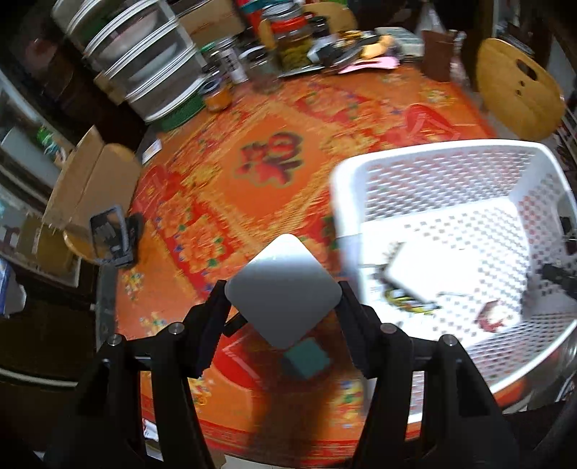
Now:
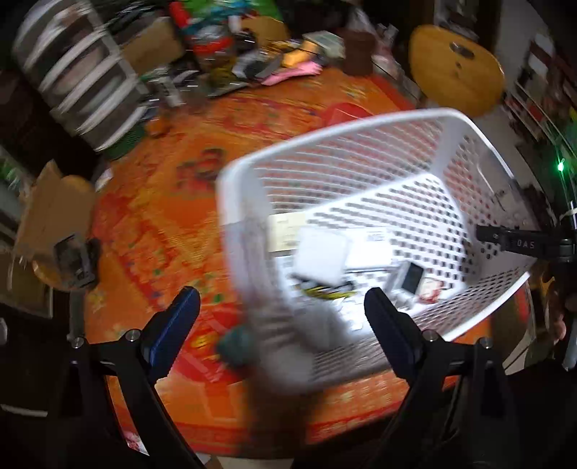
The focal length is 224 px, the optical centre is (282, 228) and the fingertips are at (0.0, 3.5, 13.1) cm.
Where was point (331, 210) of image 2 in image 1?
[421, 224]
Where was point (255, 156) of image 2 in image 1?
[370, 159]
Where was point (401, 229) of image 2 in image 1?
[480, 254]
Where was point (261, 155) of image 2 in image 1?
[376, 158]
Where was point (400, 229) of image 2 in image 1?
[480, 254]
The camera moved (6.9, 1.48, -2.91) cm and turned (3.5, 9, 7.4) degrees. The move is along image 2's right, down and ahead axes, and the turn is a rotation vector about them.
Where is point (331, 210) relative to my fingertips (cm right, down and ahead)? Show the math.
Match in image 1: (421, 224)
Lens distortion: too large to triangulate
Estimated depth ≈ 30.7 cm
Right of the camera = (x - centre x) * depth / focal length = (331 - 282) * 30.7 / 224 = 6.7 cm
Down from the camera = (y - centre y) * depth / focal length = (210 - 228) * 30.7 / 224 = -2.5 cm
Offset = (right, down, depth) - fingertips = (6.7, -2.5, 30.7) - (0.0, 3.5, 13.1) = (6.7, -6.0, 17.6) cm
Between the fingers? no
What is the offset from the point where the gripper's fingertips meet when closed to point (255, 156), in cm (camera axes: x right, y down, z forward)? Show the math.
Match in image 1: (370, 159)
Lens distortion: too large to triangulate
Estimated depth ≈ 22.0 cm
Right of the camera ≈ -2.8 cm
Down from the camera ≈ -7.4 cm
Offset = (right, down, depth) - fingertips = (-2.8, -7.4, 22.0) - (0.0, 3.5, 13.1) = (-2.8, -10.9, 8.9) cm
Between the fingers? no
